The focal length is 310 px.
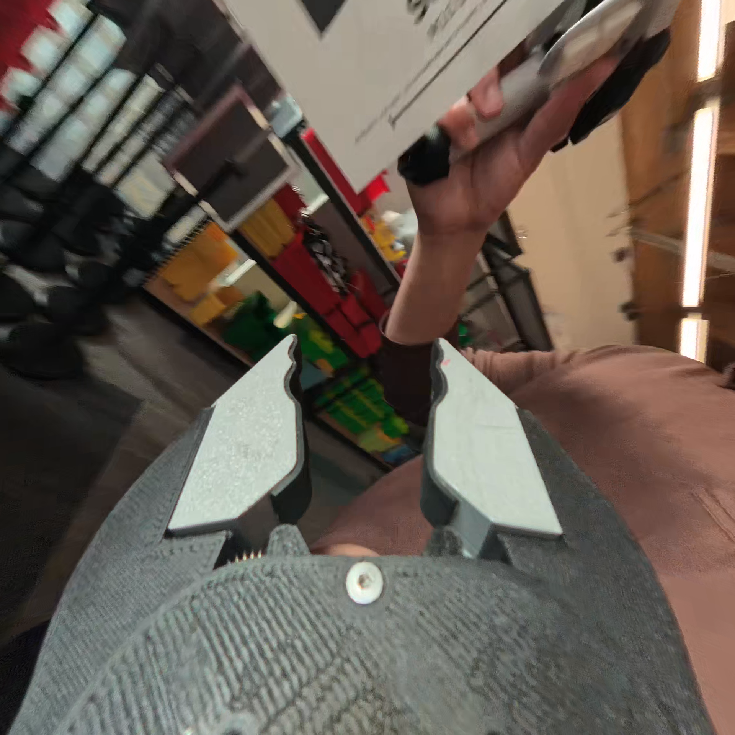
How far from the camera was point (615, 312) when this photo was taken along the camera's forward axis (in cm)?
313.3

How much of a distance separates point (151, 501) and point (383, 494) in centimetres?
28.4

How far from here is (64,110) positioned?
1159 mm

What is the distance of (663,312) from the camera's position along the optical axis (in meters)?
3.186

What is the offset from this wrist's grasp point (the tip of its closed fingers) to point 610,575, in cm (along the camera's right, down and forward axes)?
(4.3, 5.2, -9.8)

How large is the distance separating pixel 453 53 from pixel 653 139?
313.6cm

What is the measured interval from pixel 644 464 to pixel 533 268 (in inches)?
114.87

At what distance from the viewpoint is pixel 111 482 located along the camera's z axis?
3.477ft

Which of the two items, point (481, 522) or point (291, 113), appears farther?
point (291, 113)

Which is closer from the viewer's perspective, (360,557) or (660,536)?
(360,557)

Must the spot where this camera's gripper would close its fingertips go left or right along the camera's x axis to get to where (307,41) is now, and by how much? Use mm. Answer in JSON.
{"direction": "left", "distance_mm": 30}

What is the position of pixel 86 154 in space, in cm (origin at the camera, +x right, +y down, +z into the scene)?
(-89.1, -67.6, 97.7)

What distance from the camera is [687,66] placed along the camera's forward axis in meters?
1.927

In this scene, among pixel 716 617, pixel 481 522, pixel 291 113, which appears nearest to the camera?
pixel 481 522

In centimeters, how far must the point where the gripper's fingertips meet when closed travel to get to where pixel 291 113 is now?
120.8

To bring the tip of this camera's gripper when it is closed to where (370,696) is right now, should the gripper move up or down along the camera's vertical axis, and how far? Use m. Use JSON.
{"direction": "down", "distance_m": 0.057}

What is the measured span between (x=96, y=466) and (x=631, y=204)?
3.669 meters

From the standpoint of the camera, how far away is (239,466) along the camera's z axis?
73 millimetres

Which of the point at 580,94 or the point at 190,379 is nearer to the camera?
the point at 580,94

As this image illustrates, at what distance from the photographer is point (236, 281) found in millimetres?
2215

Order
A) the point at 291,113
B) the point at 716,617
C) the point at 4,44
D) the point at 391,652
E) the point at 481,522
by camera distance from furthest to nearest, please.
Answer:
the point at 291,113
the point at 4,44
the point at 716,617
the point at 481,522
the point at 391,652

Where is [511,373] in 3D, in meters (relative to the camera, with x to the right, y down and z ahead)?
(0.169, 0.007, 0.361)

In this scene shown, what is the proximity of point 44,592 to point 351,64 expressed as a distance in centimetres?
127.7

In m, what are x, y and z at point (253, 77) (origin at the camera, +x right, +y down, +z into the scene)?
(-0.405, -1.027, 1.092)

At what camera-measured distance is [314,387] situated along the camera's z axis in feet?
7.527

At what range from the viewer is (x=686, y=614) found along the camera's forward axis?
16.0cm

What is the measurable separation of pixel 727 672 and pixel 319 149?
66.80 inches
